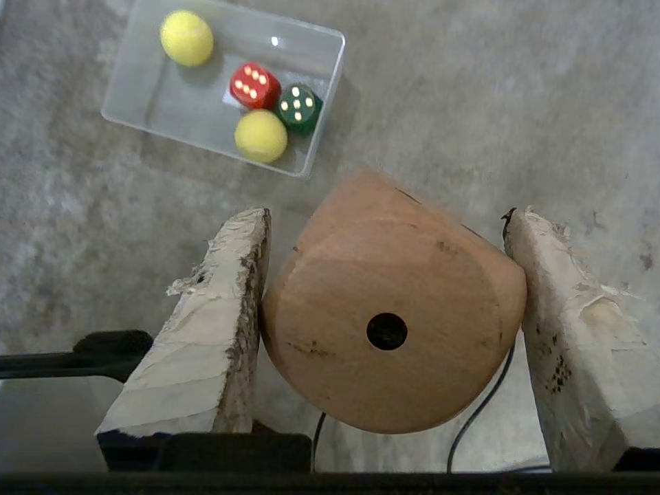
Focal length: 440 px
Query: What depth does the camera see the box at [149, 103] at in cm? Leave out the unit.
Result: 62.4
Query: Estimate the distance that separates the spot at [112, 184] and the box at [149, 103]. Answer in cm. Leave out the unit.
Result: 12.4
Query: What's the camera's distance to the spot at [136, 234] in cm? Leave out the unit.
Result: 62.3
Query: How far is the spot at [5, 261] from where the picture was taken in cm? Leave out the unit.
Result: 64.5
Query: Work out how far the spot at [604, 122] is from the camera's viewpoint. Answer in cm. Leave out the unit.
Result: 55.4
Query: does the spot at [75, 182] exceed 31 centimeters in distance from the camera
True or false?
Result: True.
